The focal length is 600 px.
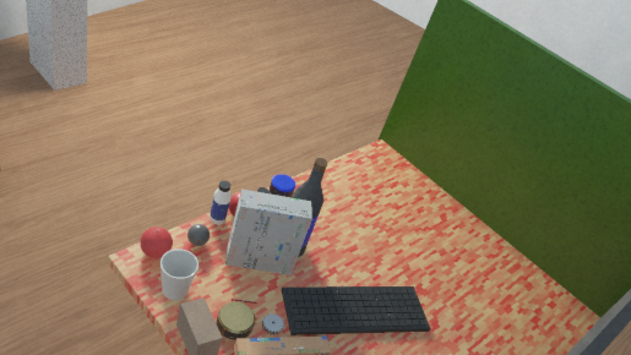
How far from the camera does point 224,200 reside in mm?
1507

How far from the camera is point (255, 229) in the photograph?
4.549 ft

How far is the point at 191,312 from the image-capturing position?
1.246 metres

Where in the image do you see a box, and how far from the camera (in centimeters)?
(199, 331), 121.8 centimeters

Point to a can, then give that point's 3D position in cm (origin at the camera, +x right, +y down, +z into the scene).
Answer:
[235,320], at (-17.9, 32.0, 131.7)

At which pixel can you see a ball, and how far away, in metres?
(199, 235), 1.452 metres

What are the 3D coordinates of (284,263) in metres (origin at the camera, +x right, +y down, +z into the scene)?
(-0.077, 0.215, 1.470)

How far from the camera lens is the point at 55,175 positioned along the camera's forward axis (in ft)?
8.495

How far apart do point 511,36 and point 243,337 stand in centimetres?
103.4

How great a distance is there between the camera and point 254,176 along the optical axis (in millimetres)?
2931

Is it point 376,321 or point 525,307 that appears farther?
point 525,307

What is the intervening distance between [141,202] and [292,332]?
4.793 feet

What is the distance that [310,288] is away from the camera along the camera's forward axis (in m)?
1.470

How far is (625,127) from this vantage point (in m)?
1.489

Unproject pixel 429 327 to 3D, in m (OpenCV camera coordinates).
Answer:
(0.278, 0.370, 1.480)

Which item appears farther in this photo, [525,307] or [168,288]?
[525,307]

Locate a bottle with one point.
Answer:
(221,203)

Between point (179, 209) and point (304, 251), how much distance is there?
1.222m

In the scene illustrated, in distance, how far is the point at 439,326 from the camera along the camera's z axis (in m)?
1.510

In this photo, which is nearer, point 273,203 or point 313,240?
point 273,203

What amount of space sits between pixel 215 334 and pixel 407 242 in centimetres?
68.6
